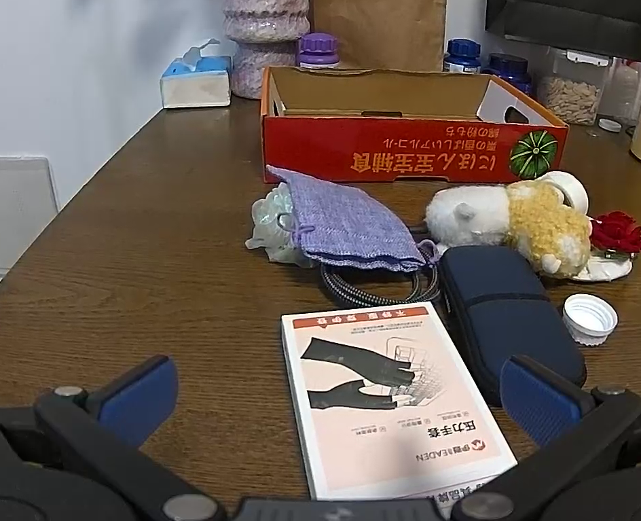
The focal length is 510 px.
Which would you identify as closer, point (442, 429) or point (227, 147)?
point (442, 429)

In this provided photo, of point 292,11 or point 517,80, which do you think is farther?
point 517,80

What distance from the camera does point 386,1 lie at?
67.8cm

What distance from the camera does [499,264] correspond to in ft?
1.117

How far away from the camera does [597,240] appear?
1.207 feet

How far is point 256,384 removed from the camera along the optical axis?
0.284 metres

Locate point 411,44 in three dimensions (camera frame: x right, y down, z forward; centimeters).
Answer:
(13.5, -32.5, 70.8)

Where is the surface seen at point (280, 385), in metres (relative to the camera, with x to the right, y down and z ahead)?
(-0.023, 0.072, 0.285)

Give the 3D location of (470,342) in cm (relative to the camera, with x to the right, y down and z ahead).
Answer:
(8.8, 4.9, 28.9)

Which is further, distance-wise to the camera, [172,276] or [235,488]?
[172,276]

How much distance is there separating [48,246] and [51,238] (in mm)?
15

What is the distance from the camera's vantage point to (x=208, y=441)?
0.821 feet

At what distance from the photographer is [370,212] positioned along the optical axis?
1.276 feet

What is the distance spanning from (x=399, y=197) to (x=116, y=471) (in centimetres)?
43.8

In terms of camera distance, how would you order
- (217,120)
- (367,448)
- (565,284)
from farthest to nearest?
(217,120) > (565,284) > (367,448)

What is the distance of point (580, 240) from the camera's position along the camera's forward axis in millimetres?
332

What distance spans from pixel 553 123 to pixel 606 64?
28.0 cm

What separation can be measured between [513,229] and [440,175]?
15.5 centimetres

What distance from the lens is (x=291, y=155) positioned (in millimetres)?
480

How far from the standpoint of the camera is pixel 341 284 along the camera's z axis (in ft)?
1.099

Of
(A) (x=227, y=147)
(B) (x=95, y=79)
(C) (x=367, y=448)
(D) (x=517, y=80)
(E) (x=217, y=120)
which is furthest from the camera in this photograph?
(B) (x=95, y=79)

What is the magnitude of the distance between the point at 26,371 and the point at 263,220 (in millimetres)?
198

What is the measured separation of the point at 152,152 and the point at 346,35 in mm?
357
